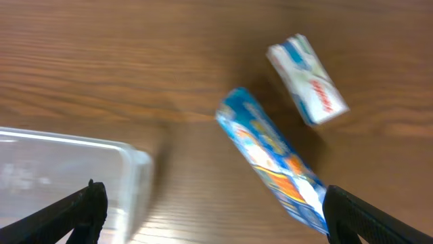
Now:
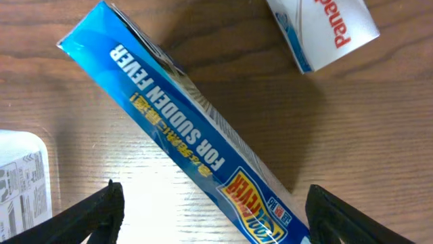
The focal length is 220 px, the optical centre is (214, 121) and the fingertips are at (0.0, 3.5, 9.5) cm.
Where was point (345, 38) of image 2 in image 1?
[331, 108]
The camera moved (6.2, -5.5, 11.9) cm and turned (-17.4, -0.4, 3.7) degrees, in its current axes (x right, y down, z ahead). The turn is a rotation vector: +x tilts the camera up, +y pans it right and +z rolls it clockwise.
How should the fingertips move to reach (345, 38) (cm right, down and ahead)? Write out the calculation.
Match in image 1: (331, 108)
Lens distortion: small
Corrected for the turn = (331, 108) rotated by (17.4, 0.4, -3.7) degrees = (338, 29)
Disparity in y = 29 - 38 = -9 px, too small to triangulate
Depth by eye ~ 14.3 cm
Right of the camera = (x - centre x) * depth / focal length = (345 - 214) * 14.3 / 220 = 8.5 cm
Down from the camera = (y - centre y) * depth / focal length = (38 - 121) * 14.3 / 220 = -5.4 cm
From the fingertips = (right, down, depth) - fingertips = (8.5, -5.4, 14.3) - (0.0, 3.5, 9.5) = (8.5, -8.9, 4.8) cm
Would the fingertips close on that exact spot? no
